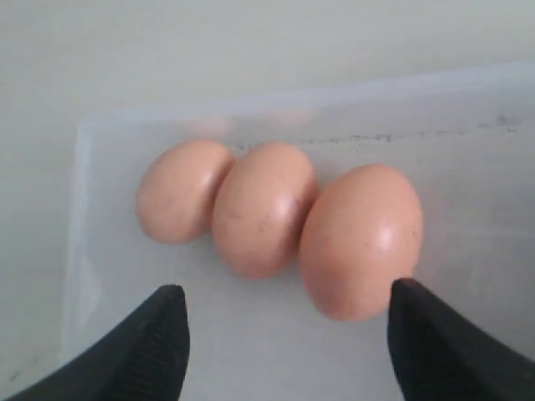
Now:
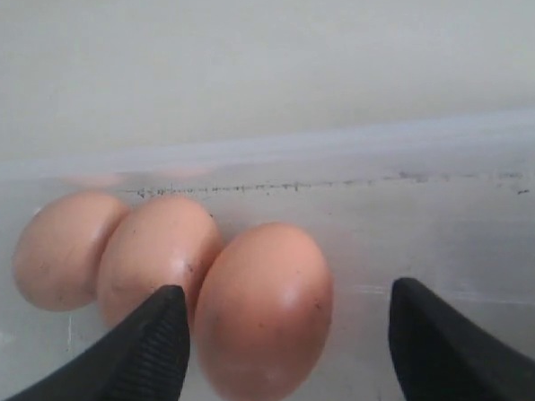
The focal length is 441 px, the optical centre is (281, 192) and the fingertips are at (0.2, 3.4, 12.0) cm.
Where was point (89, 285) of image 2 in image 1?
[203, 221]
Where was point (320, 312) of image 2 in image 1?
[415, 238]
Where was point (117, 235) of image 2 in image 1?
[233, 175]
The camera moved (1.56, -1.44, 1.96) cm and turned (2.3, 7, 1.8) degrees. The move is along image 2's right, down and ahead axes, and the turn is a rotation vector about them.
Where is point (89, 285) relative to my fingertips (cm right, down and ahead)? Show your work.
In image 1: (203, 221)
Lens distortion: small
With the camera's turn undone = (203, 221) rotated by (-2.3, -7, -1.8) degrees = (147, 243)
Parallax in x = 147 - 89 = 58 px
Pixels from centre = 147 - 281 = -134 px
Depth = (focal length * move right - pixels from centre * move ahead) / parallax = (441 * 1.56 - (-134) * 1.96) / 58 = (687.96 - (-262.64)) / 58 = 950.6 / 58 = 16.4 cm
Right of the camera = (x - centre x) * depth / focal length = (89 - 281) * 16.4 / 441 = -7.1 cm
Down from the camera = (y - centre y) * depth / focal length = (285 - 192) * 16.4 / 441 = 3.5 cm
Offset = (right, down, depth) - fingertips = (-7.1, 3.5, 16.4) - (0.2, 3.4, 12.0) = (-7.3, 0.1, 4.4) cm
Is that point where the fingertips would close? no
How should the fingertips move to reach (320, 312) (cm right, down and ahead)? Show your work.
In image 1: (415, 238)
Lens distortion: small
With the camera's turn undone = (415, 238) rotated by (-2.3, -7, -1.8) degrees = (360, 251)
Parallax in y = 251 - 312 = -61 px
Pixels from centre = 251 - 192 = 59 px
Depth = (focal length * move down - pixels from centre * move ahead) / parallax = (441 * (-1.44) - 59 * 1.96) / (-61) = (-635.04 - 115.64) / (-61) = -750.68 / (-61) = 12.3 cm
Right of the camera = (x - centre x) * depth / focal length = (320 - 281) * 12.3 / 441 = 1.1 cm
Down from the camera = (y - centre y) * depth / focal length = (312 - 192) * 12.3 / 441 = 3.3 cm
Offset = (right, down, depth) - fingertips = (1.1, 3.3, 12.3) - (0.2, 3.4, 12.0) = (0.9, -0.1, 0.3) cm
Is that point where the fingertips would close? yes
